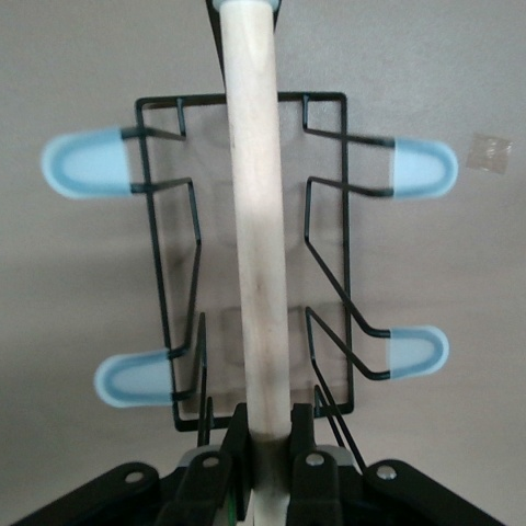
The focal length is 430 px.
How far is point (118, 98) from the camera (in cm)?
27.2
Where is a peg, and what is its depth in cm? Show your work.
Pixel: (83, 166)
Edges: (42, 171), (127, 161)
Apparent size = sqrt((127 - 42)^2 + (171 - 161)^2) = 86 px
Real size: about 2.5 cm
Depth = focal length * real size / apparent size = 430 * 2.5 / 86 = 12.5 cm
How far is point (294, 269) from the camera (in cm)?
30.5
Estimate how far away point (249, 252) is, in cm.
11.7
